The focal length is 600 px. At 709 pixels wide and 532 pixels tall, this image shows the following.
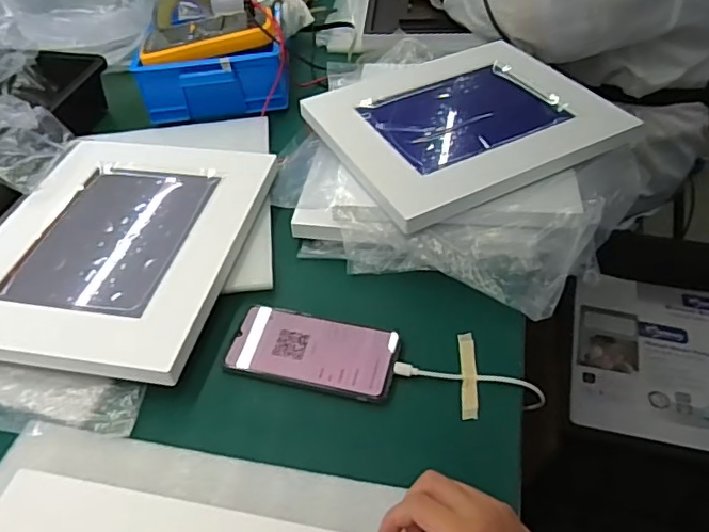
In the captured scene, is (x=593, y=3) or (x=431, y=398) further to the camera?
(x=593, y=3)

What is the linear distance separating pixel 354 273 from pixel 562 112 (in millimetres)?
307

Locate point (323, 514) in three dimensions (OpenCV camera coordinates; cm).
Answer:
(-2.1, 17.3, 43.3)

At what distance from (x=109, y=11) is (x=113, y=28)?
0.180 ft

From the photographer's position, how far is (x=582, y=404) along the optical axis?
910mm

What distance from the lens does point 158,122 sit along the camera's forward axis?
821mm

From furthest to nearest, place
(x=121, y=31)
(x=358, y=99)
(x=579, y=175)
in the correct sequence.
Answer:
(x=121, y=31)
(x=358, y=99)
(x=579, y=175)

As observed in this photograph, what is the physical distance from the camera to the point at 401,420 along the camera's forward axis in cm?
49.4

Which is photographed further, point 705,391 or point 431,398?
point 705,391

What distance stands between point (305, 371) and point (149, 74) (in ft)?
1.560

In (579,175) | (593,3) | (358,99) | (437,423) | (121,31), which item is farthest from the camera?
(121,31)

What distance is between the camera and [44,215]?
62.7cm

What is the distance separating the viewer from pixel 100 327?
0.524 metres

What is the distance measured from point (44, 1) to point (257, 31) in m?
0.483

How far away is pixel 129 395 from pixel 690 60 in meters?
0.905

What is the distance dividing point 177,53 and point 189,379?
45.3 cm

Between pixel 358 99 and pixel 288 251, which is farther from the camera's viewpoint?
pixel 358 99

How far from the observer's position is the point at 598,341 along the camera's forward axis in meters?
1.006

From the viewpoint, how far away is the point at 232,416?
19.83 inches

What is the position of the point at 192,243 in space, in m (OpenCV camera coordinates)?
(-0.159, -0.023, 0.595)

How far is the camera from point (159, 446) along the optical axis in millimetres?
482

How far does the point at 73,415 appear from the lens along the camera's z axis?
0.501 meters

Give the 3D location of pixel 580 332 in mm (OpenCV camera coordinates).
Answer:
(382, 111, 1020)
